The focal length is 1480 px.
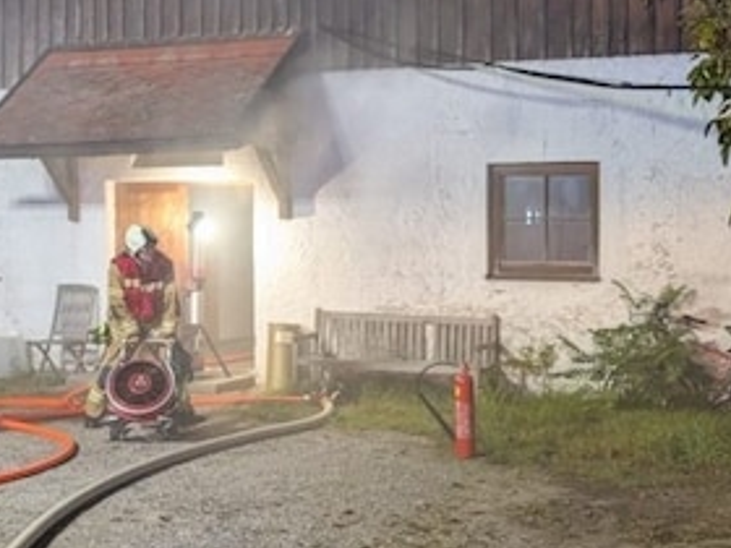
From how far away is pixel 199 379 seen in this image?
46.6ft

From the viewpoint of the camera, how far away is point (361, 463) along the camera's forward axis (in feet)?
34.9

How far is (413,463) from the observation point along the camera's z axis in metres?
10.7

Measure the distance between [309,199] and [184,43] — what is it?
2.11 metres

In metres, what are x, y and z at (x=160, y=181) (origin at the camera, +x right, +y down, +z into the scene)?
(-2.09, -0.94, 14.92)

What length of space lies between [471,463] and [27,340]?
6.24 m

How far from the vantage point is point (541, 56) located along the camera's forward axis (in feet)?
44.7

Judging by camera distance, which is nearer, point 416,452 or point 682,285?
point 416,452

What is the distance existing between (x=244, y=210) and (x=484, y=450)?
6200 millimetres

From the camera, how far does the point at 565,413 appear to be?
41.1ft

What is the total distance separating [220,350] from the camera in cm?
1612

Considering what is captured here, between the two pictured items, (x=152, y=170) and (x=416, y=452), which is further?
(x=152, y=170)

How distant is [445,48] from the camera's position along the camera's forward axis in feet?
45.9

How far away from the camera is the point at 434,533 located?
8395 millimetres

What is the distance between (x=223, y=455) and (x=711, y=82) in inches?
168

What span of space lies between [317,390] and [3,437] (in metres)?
3.33

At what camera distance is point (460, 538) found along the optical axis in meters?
8.28

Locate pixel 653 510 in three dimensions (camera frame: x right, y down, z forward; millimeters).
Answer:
(1695, 1408, 9220)

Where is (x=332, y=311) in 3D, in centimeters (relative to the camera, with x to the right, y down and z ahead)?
(-33, 36, 1438)

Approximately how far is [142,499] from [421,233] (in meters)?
5.51
